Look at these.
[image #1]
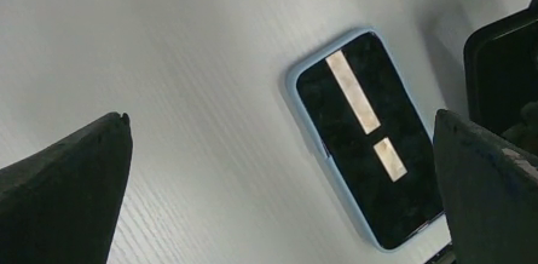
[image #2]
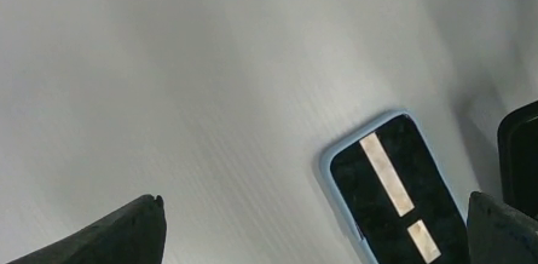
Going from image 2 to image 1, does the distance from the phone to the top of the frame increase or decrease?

decrease

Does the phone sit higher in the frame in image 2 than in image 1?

no

